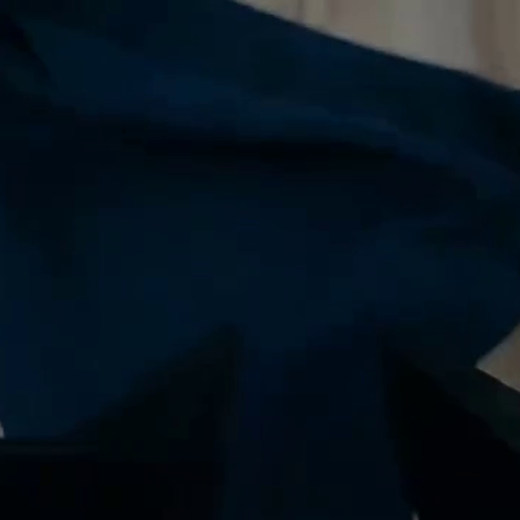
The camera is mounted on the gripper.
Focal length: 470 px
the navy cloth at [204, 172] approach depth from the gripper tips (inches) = 3.6
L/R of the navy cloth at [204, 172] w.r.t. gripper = left
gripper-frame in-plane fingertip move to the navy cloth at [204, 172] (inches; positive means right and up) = (-1.3, 0.9)
